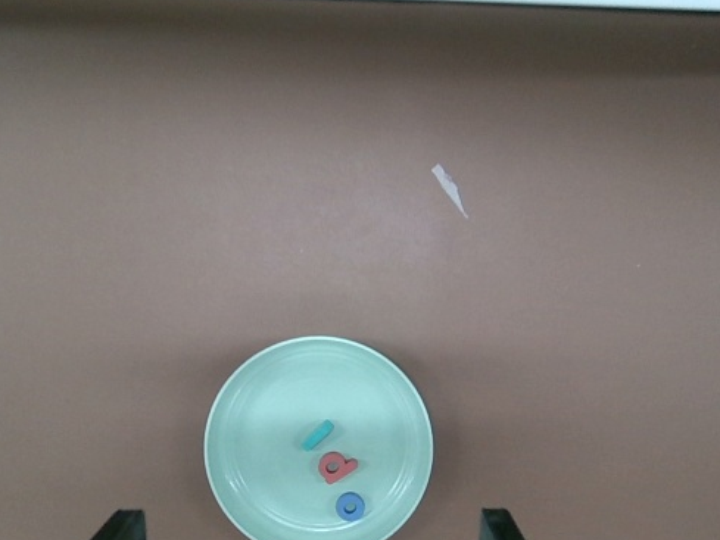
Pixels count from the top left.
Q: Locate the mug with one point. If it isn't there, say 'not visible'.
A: not visible
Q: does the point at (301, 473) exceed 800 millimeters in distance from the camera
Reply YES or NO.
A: NO
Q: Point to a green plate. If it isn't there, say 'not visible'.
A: (242, 433)
